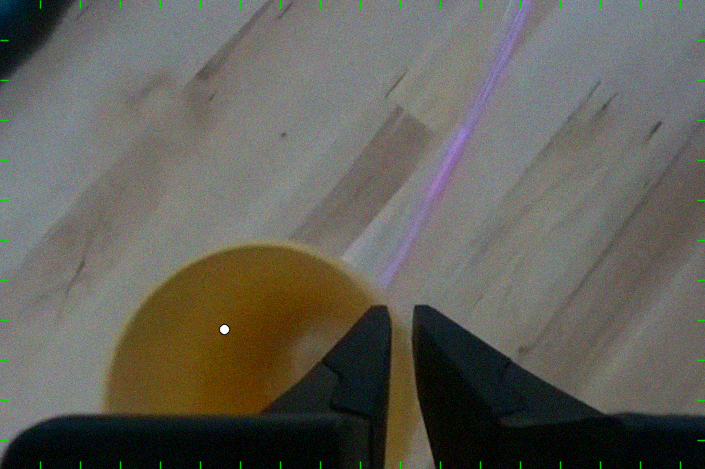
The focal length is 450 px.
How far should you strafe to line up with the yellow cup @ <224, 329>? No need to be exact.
6 cm to the left

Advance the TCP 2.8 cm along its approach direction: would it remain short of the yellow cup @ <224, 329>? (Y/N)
Y

